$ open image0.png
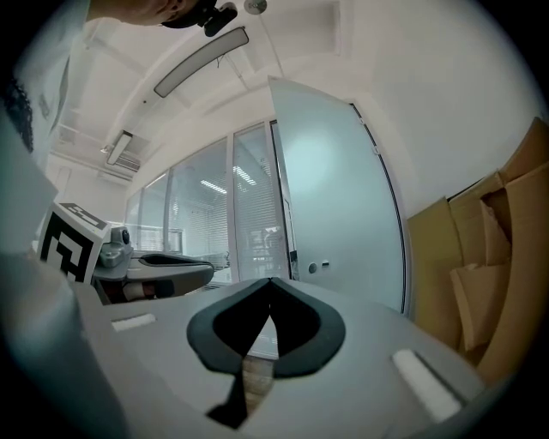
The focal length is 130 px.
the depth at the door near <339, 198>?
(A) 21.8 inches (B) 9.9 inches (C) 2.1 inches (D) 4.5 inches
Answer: (A) 21.8 inches
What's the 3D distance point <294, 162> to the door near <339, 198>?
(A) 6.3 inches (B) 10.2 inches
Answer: (B) 10.2 inches
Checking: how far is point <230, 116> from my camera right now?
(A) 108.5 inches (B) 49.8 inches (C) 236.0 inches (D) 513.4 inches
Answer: (B) 49.8 inches
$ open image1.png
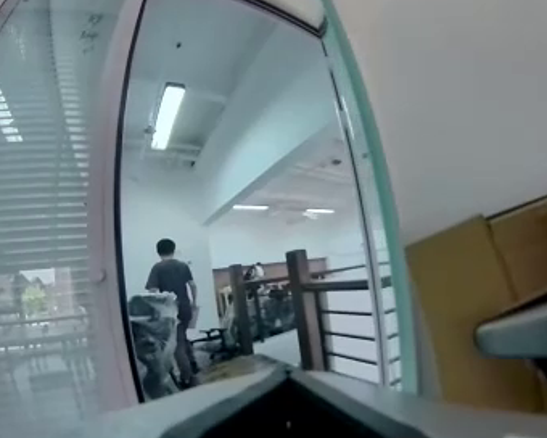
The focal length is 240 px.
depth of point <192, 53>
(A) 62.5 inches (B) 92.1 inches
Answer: (B) 92.1 inches
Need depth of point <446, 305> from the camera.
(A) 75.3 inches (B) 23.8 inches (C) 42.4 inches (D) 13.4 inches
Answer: (B) 23.8 inches
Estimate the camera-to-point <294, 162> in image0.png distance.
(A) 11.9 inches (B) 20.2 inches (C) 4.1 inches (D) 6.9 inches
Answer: (B) 20.2 inches
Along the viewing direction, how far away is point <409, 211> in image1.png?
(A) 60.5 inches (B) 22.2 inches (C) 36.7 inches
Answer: (C) 36.7 inches
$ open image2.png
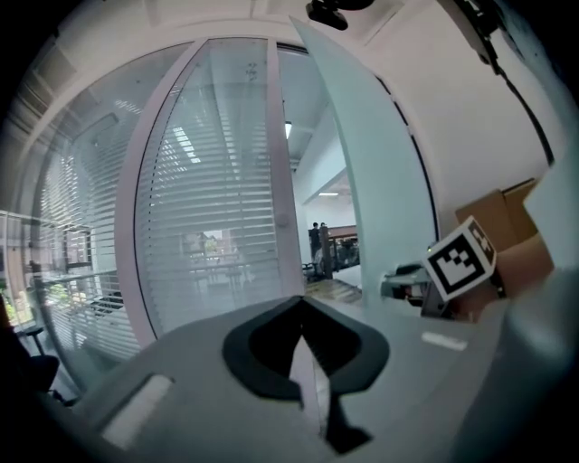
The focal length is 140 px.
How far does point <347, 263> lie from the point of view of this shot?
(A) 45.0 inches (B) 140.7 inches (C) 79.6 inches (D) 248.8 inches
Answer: (B) 140.7 inches
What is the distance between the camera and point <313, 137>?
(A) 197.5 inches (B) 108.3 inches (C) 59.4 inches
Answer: (B) 108.3 inches
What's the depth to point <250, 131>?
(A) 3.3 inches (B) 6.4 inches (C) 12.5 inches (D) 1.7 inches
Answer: (C) 12.5 inches
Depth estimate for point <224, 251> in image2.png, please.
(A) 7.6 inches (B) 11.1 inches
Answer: (B) 11.1 inches
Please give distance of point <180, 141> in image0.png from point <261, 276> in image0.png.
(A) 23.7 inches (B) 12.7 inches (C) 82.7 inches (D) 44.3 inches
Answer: (C) 82.7 inches
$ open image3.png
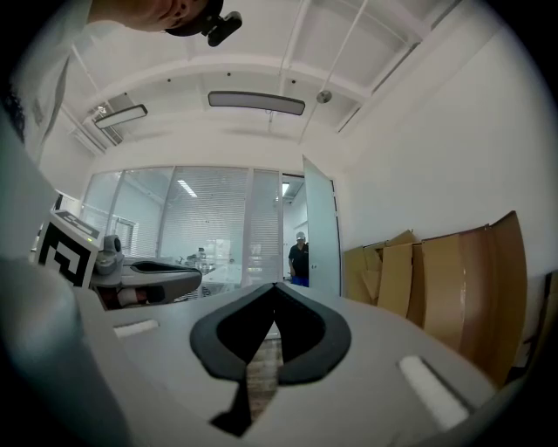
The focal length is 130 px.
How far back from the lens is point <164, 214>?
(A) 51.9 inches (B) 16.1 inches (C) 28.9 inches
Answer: (A) 51.9 inches
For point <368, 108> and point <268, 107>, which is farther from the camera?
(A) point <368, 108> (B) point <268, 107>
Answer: (A) point <368, 108>
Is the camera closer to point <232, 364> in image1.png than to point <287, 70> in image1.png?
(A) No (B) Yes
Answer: (A) No
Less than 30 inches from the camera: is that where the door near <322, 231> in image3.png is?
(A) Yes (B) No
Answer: (B) No
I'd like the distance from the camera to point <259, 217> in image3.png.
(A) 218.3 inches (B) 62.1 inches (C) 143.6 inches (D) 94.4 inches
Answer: (B) 62.1 inches
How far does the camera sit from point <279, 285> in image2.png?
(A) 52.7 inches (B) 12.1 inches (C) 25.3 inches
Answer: (B) 12.1 inches
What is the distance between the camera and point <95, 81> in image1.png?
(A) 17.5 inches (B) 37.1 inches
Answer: (A) 17.5 inches
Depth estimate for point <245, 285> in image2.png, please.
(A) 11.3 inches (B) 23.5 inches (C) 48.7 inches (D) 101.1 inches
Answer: (A) 11.3 inches
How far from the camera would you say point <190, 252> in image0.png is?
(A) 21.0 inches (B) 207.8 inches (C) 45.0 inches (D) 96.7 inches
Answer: (C) 45.0 inches
